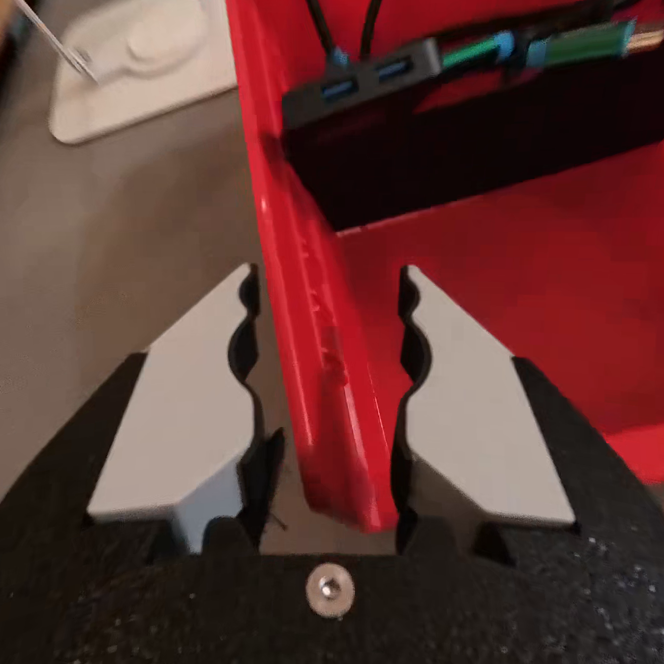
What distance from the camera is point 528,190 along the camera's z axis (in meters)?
0.23

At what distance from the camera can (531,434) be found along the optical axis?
76 mm

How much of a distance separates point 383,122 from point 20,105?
403mm

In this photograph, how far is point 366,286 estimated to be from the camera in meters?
0.23

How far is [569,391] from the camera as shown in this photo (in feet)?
0.63

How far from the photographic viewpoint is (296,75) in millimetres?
257

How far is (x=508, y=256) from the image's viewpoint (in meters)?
0.22

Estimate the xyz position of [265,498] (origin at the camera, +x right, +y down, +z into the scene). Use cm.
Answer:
(-3.4, 8.2, 20.8)

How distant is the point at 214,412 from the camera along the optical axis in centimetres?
7.9

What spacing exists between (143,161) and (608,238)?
1.043ft

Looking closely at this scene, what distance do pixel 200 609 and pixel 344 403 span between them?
0.11 meters

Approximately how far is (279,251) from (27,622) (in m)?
0.11

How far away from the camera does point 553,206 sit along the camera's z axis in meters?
0.22

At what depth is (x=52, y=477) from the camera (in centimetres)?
6.7

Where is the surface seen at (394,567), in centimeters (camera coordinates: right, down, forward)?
(0.8, 3.0, 5.4)

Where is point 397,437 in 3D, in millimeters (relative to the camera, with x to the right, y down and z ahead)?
(12, 19, 76)

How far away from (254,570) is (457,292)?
189 millimetres
